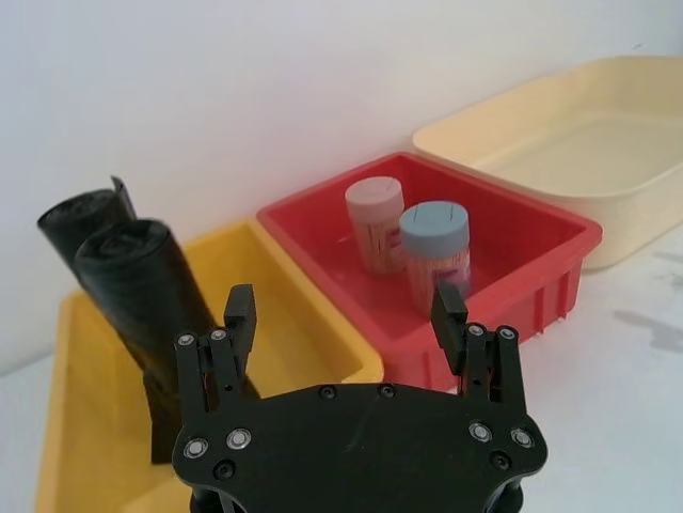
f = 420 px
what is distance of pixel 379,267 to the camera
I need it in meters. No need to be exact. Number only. 0.41
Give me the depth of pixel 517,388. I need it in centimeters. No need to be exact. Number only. 13
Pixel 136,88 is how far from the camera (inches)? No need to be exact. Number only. 14
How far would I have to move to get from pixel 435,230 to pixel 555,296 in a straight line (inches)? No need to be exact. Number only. 4
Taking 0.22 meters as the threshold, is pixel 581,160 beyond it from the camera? yes
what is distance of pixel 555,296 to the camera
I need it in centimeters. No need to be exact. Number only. 32
